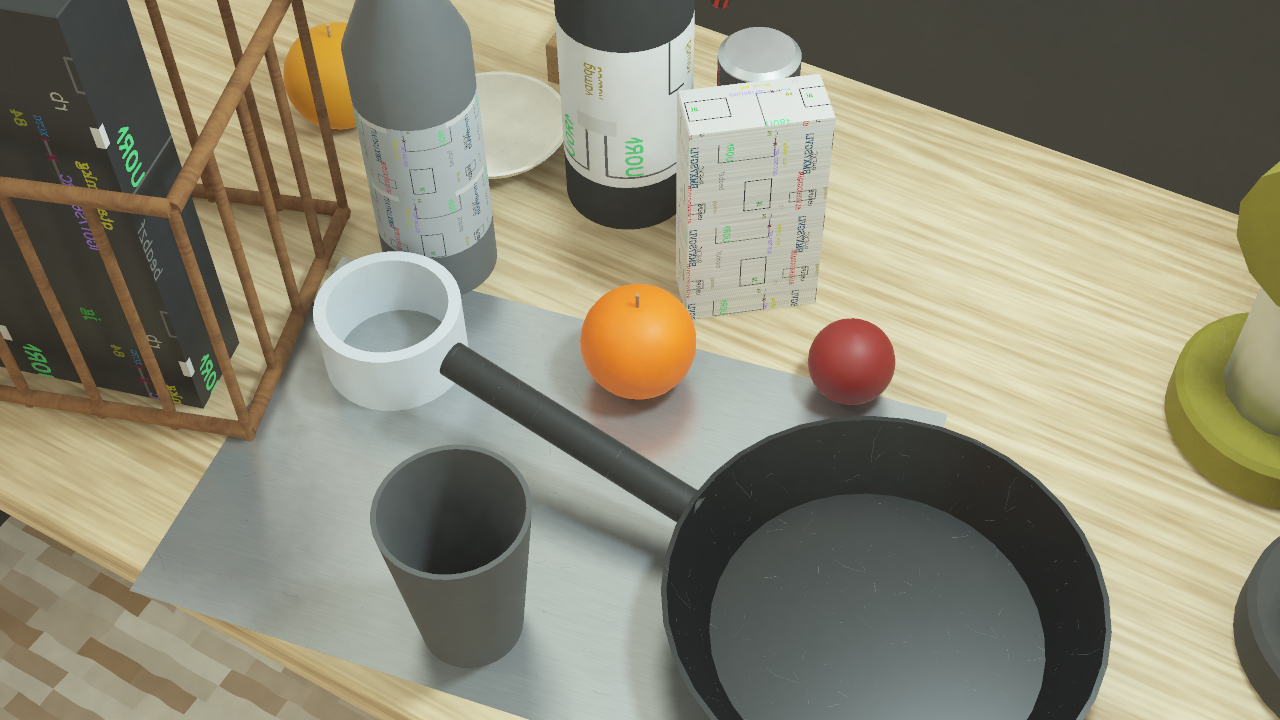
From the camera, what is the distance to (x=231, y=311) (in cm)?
104.2

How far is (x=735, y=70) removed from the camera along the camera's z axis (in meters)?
0.99

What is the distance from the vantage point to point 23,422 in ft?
3.24

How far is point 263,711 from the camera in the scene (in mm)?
1875

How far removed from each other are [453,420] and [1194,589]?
0.45 m

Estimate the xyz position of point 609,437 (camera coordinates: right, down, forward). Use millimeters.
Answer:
(-18, 44, 906)

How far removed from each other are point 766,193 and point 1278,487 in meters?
0.34

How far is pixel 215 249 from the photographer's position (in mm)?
1078

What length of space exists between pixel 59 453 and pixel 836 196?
1.770 ft

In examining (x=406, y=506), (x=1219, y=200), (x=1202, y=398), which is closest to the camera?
(x=406, y=506)

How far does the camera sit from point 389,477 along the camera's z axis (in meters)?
0.82

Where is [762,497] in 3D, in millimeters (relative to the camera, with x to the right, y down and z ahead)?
(71, 80, 921)

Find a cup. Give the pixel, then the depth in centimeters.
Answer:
(457, 534), 87.6 centimeters

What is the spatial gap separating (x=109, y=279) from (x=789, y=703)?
0.45 metres

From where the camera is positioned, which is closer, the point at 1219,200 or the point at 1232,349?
the point at 1232,349

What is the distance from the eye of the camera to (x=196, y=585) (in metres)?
0.91

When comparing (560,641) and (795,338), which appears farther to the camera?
(795,338)

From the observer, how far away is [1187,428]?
942mm
